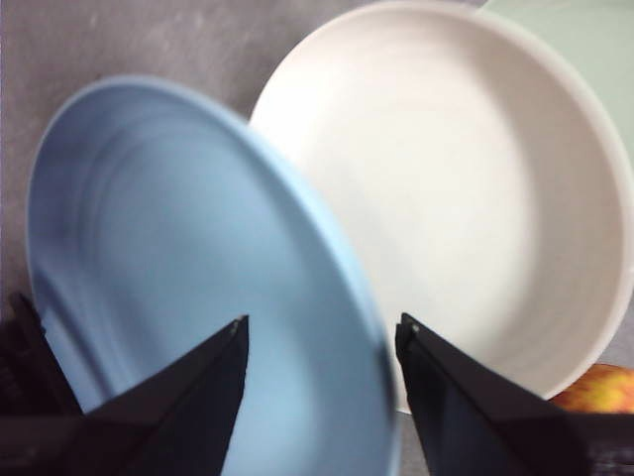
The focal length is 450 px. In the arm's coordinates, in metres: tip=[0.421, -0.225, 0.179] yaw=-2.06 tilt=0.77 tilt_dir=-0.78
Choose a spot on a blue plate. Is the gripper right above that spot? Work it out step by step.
Blue plate: pixel (172, 227)
Going straight down, the gripper lands at: (294, 349)
Error right in the image ≈ -0.050 m
Error up in the image ≈ 0.052 m
Image right, in the arm's axes = (cos(yaw), sin(yaw)) = (cos(-2.06), sin(-2.06)) = (-0.470, -0.883)
Image up, in the arm's axes = (-sin(yaw), cos(yaw)) = (0.883, -0.470)
Move = error right × image right + error up × image up = -0.050 × (-0.470, -0.883) + 0.052 × (0.883, -0.470) = (0.069, 0.020) m
Goal = tip + move = (0.421, -0.225) + (0.069, 0.020) = (0.490, -0.205) m
Distance to move = √(0.069² + 0.020²) = 0.072 m
Lined up (within 0.02 m)? 0.072 ≥ 0.02, so no
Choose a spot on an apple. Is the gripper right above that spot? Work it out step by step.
Apple: pixel (604, 391)
Going straight down, the gripper lands at: (294, 349)
Error right in the image ≈ 0.213 m
Error up in the image ≈ -0.009 m
Image right, in the arm's axes = (cos(yaw), sin(yaw)) = (cos(-2.06), sin(-2.06)) = (-0.470, -0.883)
Image up, in the arm's axes = (-sin(yaw), cos(yaw)) = (0.883, -0.470)
Move = error right × image right + error up × image up = 0.213 × (-0.470, -0.883) + (-0.009) × (0.883, -0.470) = (-0.108, -0.184) m
Goal = tip + move = (0.421, -0.225) + (-0.108, -0.184) = (0.313, -0.409) m
Distance to move = √((-0.108)² + (-0.184)²) = 0.213 m
Lined up (within 0.02 m)? 0.213 ≥ 0.02, so no
